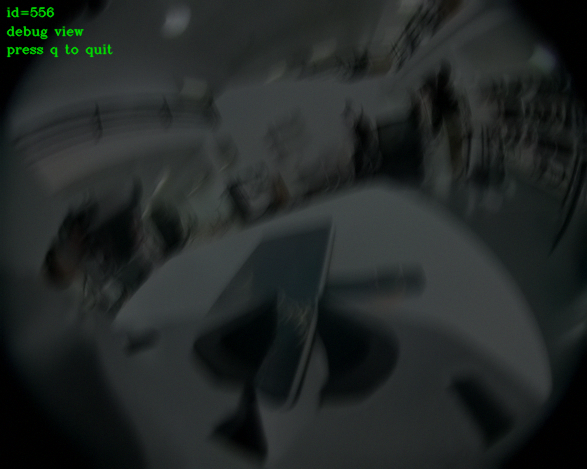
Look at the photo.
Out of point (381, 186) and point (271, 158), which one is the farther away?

point (271, 158)

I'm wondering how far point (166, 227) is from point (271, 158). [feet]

9.8

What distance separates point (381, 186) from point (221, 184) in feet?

12.0

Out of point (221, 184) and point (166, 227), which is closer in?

point (166, 227)

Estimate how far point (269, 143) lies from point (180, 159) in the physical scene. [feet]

9.2

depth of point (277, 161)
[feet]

10.9

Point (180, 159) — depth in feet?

10.5

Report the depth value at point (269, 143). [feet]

10.2

